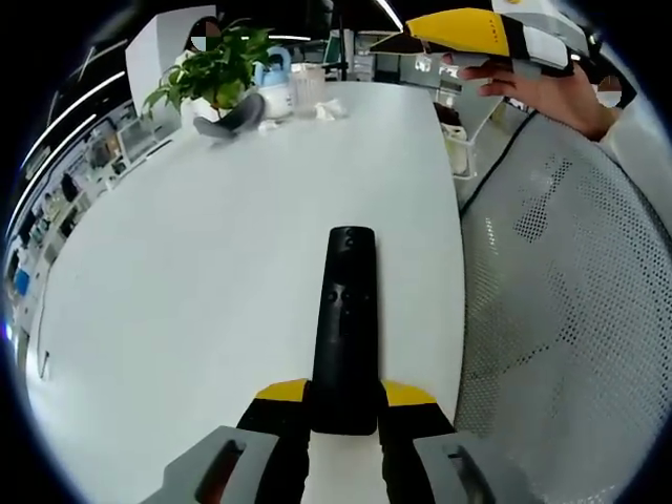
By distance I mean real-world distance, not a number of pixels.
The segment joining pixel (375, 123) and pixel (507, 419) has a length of 50.6 cm.
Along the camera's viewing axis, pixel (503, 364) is 12.4 cm out.
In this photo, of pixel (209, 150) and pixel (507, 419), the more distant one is pixel (209, 150).
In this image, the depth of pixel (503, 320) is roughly 14.2 cm.
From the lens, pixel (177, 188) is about 28.0 cm away.
